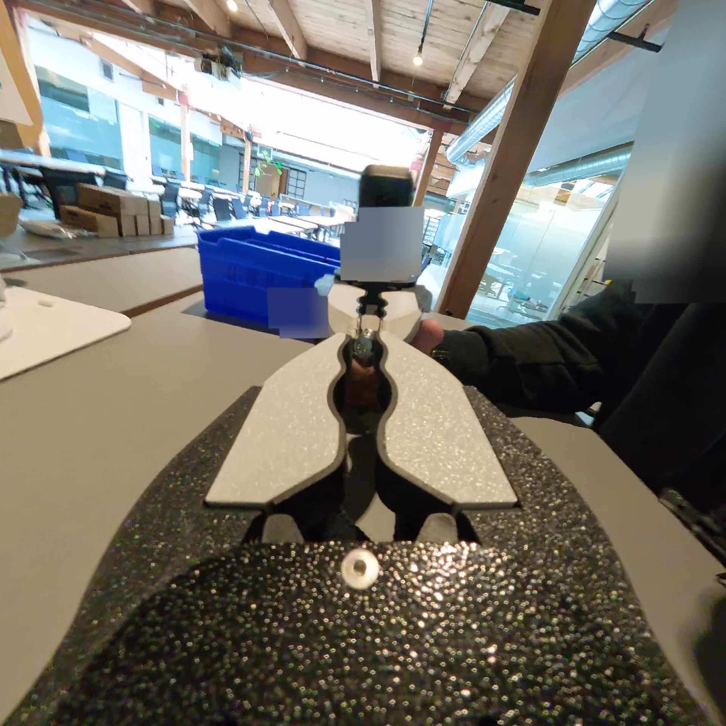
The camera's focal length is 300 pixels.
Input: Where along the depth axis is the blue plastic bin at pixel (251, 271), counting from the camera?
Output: about 0.389 metres
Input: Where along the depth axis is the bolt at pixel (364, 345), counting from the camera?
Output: about 0.137 metres
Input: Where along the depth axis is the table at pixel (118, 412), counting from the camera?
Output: about 0.223 metres
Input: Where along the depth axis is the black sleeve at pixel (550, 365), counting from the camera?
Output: about 0.372 metres
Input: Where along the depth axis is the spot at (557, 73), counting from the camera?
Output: about 1.397 metres
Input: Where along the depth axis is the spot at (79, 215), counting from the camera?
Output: about 2.029 metres
